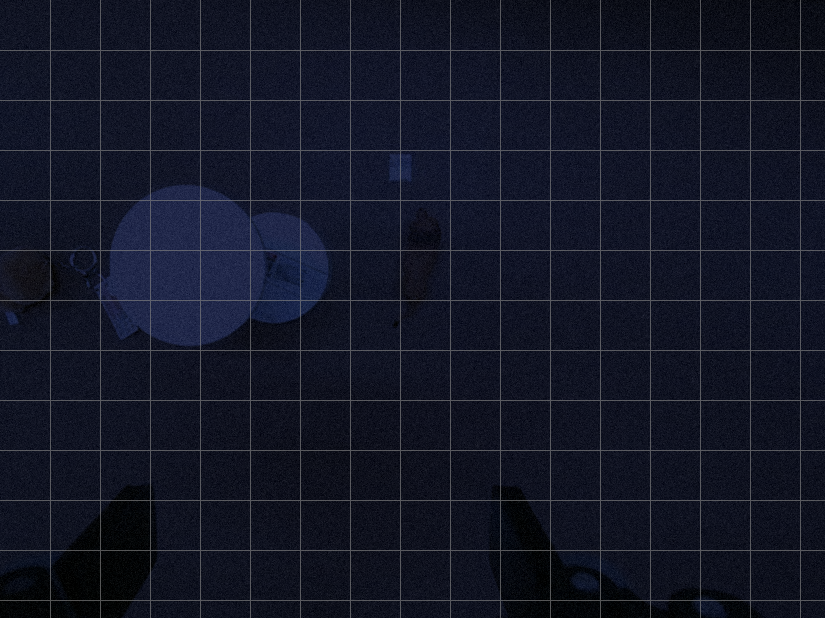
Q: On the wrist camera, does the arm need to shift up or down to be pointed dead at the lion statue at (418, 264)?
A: up
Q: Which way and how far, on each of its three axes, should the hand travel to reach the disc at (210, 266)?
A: 3.9 inches left, 2.1 inches up, 9.9 inches forward
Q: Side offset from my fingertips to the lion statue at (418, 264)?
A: 2.7 inches right
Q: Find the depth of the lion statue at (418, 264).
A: around 22.8 inches
